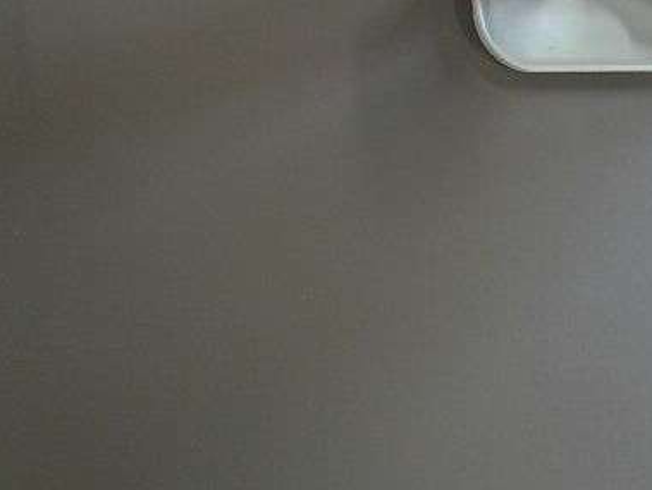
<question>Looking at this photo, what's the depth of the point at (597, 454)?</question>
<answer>Approximately 18.0 inches</answer>
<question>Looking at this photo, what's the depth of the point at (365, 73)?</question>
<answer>Approximately 17.7 inches</answer>
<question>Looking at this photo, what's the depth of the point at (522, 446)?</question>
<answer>Approximately 17.6 inches</answer>
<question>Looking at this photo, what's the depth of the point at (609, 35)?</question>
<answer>Approximately 19.2 inches</answer>
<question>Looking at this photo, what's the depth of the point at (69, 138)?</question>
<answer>Approximately 16.2 inches</answer>
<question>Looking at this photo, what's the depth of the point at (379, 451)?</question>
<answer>Approximately 16.9 inches</answer>
